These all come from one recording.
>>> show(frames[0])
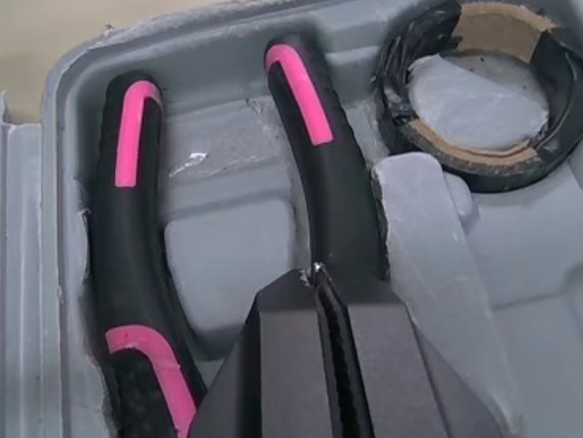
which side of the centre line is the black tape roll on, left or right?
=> Right.
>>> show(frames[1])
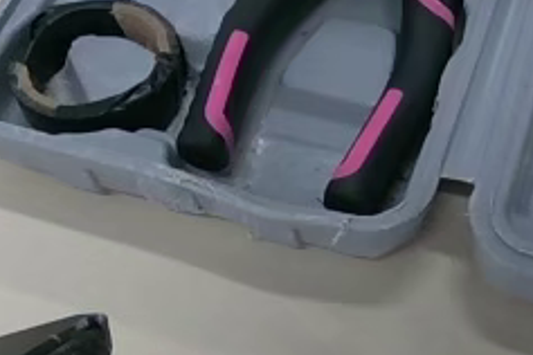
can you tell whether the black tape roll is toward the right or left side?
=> Left.
